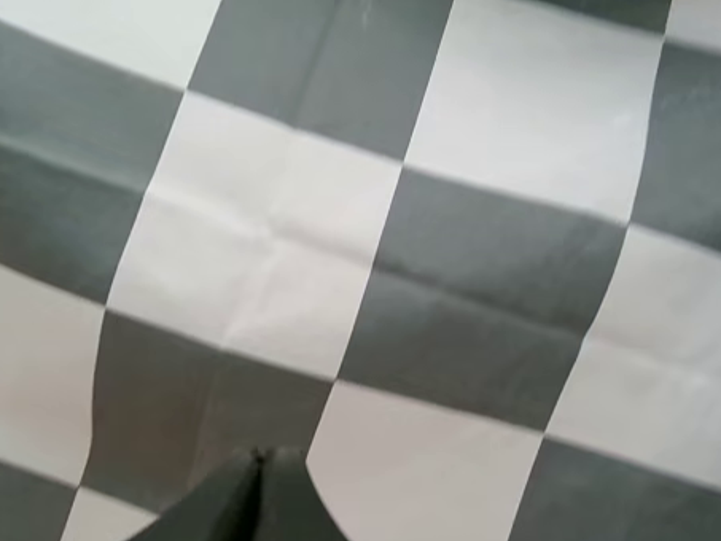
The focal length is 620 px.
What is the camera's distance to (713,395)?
0.44 m

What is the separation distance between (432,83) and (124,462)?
0.35 metres

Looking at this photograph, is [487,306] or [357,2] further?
[357,2]

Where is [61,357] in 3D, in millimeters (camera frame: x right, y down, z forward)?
(-206, 60, 413)

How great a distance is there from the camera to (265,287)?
1.319 feet

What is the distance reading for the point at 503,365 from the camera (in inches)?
16.64

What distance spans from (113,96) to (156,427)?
225 millimetres

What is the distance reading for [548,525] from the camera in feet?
1.43

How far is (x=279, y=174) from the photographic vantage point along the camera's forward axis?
1.355 feet

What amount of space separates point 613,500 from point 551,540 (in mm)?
53

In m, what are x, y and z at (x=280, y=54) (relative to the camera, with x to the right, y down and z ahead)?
(-0.055, -0.148, 0.429)

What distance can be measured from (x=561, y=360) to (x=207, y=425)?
24.8 cm

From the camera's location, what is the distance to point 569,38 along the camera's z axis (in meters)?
0.46

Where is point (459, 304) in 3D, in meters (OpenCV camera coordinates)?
(0.066, 0.023, 0.416)

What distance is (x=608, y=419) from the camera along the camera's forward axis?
0.43m

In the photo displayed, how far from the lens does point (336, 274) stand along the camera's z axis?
0.41 meters

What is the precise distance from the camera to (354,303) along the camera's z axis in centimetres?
40.7

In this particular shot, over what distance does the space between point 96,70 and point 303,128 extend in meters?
0.14

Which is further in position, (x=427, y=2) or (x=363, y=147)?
(x=427, y=2)

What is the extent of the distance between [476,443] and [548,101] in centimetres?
24.6
